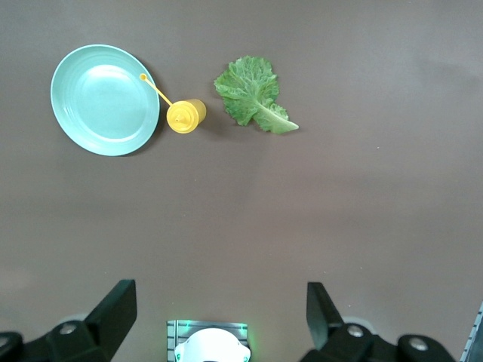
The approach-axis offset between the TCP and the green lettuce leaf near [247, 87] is 39.9 centimetres.
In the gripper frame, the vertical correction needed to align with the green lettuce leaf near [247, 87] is 19.1 centimetres up.
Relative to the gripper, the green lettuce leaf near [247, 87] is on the right.
